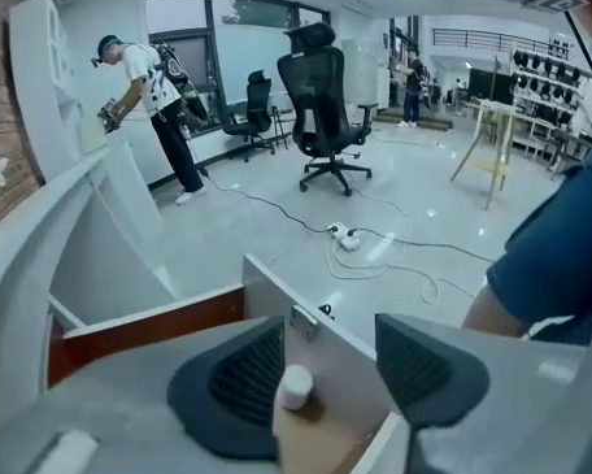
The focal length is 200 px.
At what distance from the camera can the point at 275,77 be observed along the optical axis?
2737 mm

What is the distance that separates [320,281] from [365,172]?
50.72 inches

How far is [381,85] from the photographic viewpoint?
11.114ft

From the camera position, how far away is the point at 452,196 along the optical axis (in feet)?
4.030

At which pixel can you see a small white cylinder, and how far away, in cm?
[294, 387], 21.4 cm

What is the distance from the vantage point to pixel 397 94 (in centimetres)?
385.5

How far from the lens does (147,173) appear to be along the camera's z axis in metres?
2.142

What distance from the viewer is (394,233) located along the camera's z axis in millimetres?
1040

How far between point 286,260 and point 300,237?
18.9 cm

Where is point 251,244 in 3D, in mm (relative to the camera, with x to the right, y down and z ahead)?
(-263, 47, 1159)

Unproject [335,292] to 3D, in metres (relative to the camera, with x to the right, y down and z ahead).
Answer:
(0.166, 0.244, 0.826)

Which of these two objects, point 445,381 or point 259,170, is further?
point 259,170

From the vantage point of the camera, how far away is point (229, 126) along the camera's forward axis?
2.321m

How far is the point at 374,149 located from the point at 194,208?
213.6 cm

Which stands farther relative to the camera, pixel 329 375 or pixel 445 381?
pixel 329 375

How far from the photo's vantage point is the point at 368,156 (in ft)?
6.668

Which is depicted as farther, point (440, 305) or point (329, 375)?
point (440, 305)

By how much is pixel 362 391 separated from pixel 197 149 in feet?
9.990
